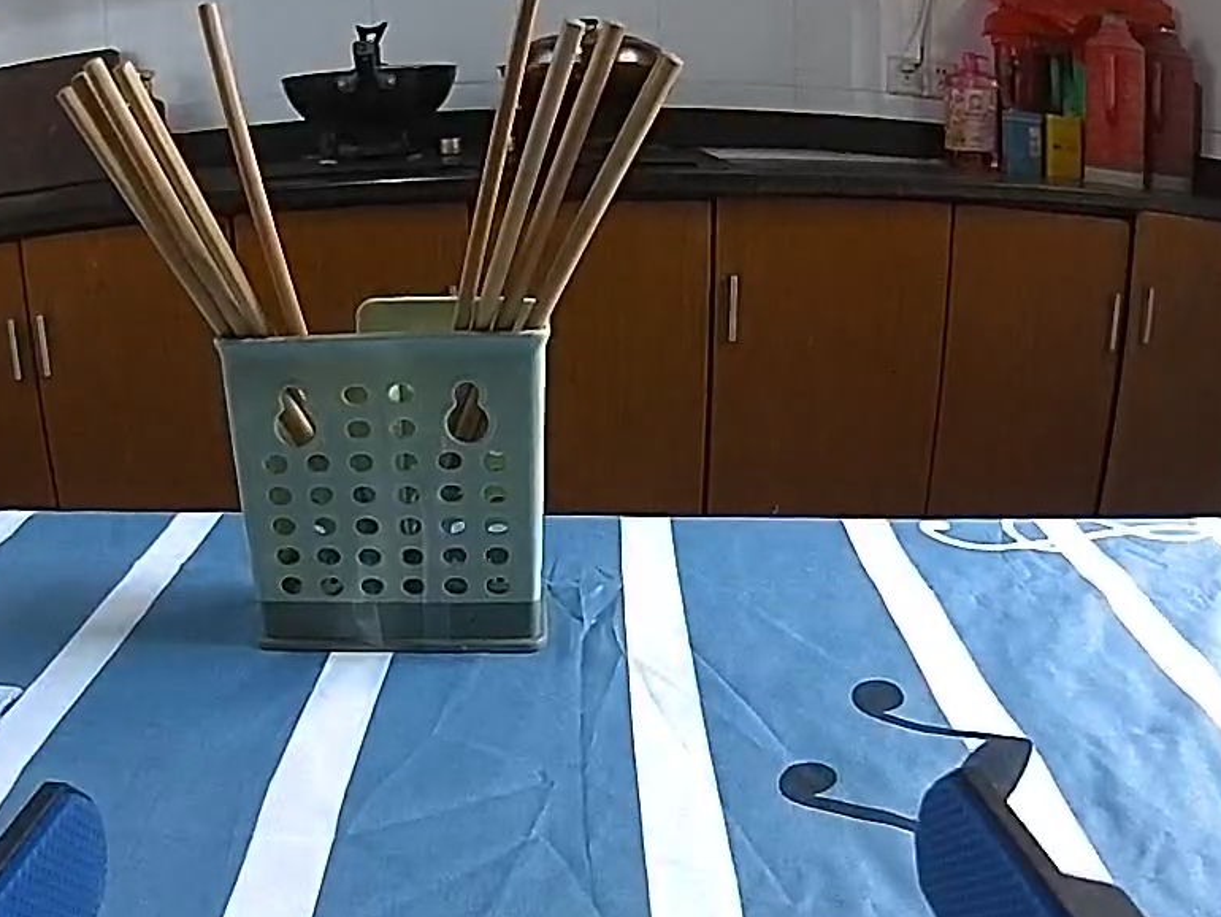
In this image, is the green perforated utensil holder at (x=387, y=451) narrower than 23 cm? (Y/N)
Y

